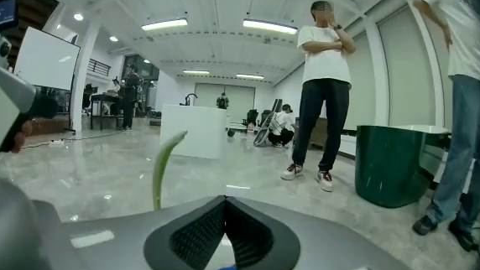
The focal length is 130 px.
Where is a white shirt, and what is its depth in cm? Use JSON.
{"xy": [330, 64], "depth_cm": 72.7}
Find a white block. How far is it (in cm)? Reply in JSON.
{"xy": [205, 123], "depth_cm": 132.5}
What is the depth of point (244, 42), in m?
2.938
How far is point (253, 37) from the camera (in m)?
2.839
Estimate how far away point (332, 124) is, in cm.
82.4
